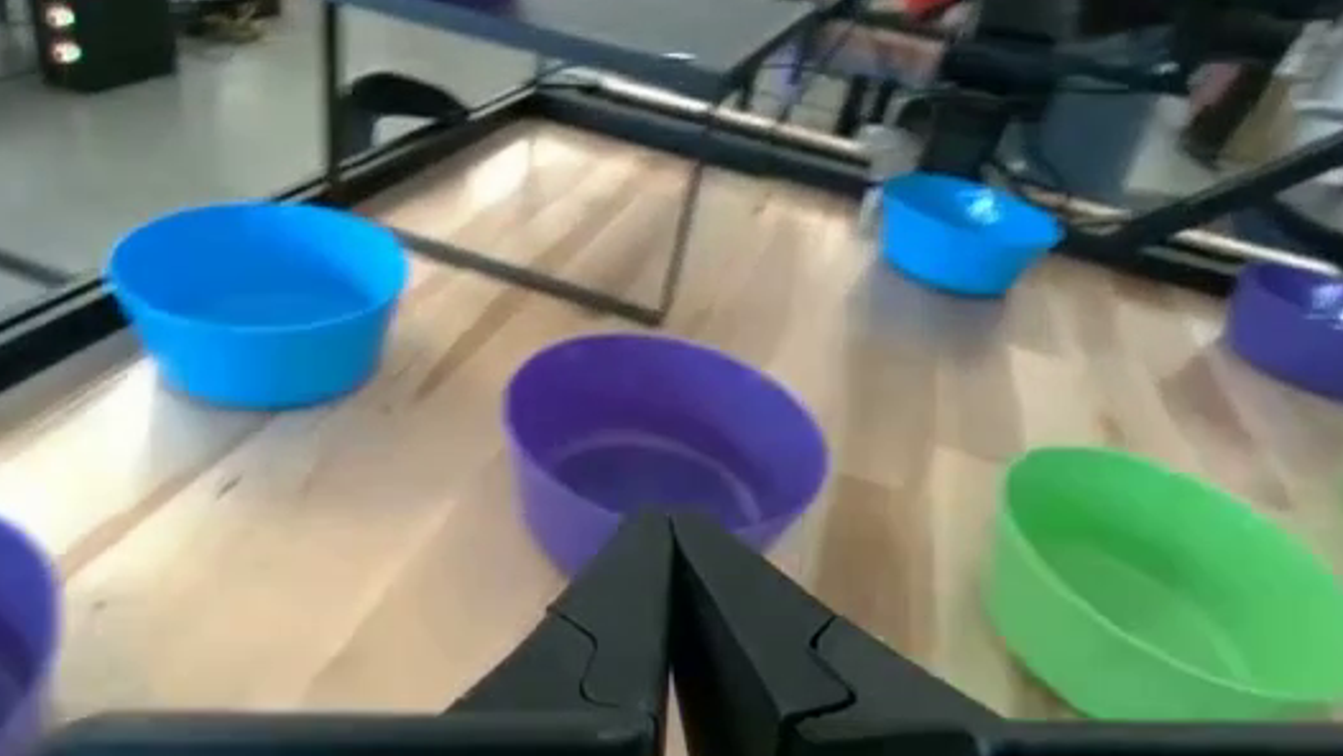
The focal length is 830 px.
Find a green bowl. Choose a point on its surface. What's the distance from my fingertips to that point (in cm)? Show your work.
Where the fingertips would meet: pixel (679, 557), depth ≈ 11.0 cm
Green bowl: pixel (1173, 614), depth ≈ 31.2 cm
Forward = object depth − fingertip depth = 31.2 − 11.0 = 20.2 cm
Right of the fingertips ≈ 20.6 cm
Down from the fingertips ≈ 5.7 cm
Straight-line distance = √(forward² + right² + down²) = √(20.2² + 20.6² + 5.7²) = 29.4 cm
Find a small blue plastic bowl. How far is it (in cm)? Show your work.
Position in the image: (940, 251)
Edges: (885, 219), (1042, 254)
Apparent size = √((1042 − 885)² + (254 − 219)²) = 161 px
Actual size ≈ 10.1 cm
Depth = focal length × actual size ÷ apparent size = 830 × 10.1 ÷ 161 = 52.1 cm
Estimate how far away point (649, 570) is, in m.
0.08
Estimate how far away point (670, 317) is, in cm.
44.9
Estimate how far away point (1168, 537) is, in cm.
31.8
